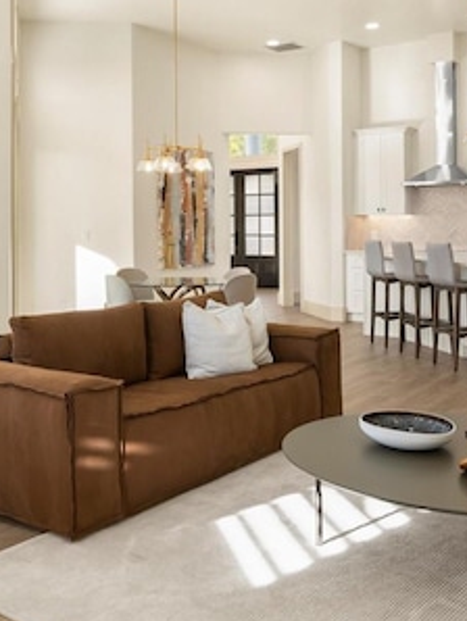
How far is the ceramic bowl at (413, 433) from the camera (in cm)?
308.6
